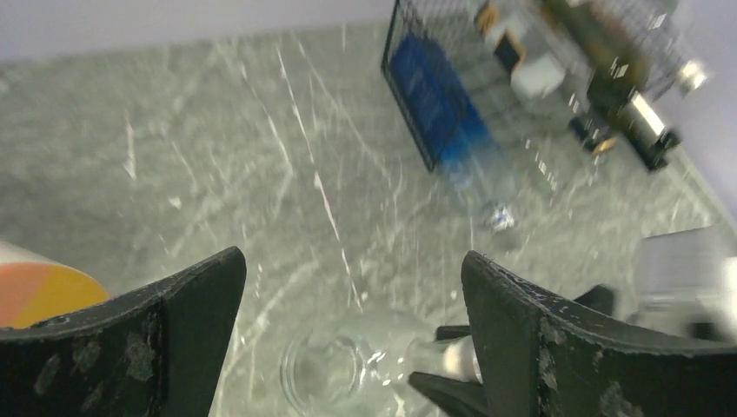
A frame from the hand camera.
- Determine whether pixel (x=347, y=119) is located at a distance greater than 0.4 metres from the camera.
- Yes.
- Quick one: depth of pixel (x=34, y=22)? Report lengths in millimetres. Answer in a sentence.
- The distance from the camera to pixel (x=34, y=22) is 484 millimetres.
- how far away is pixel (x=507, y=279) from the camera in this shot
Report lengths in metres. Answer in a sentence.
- Along the camera's viewing axis, pixel (x=507, y=279) is 0.109 metres out.
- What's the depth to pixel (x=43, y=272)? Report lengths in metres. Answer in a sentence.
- The camera sees pixel (x=43, y=272) at a depth of 0.247 metres.
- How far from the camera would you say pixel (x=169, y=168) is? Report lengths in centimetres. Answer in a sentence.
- The range from the camera to pixel (x=169, y=168) is 48.1 centimetres.
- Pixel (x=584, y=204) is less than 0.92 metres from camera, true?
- Yes.
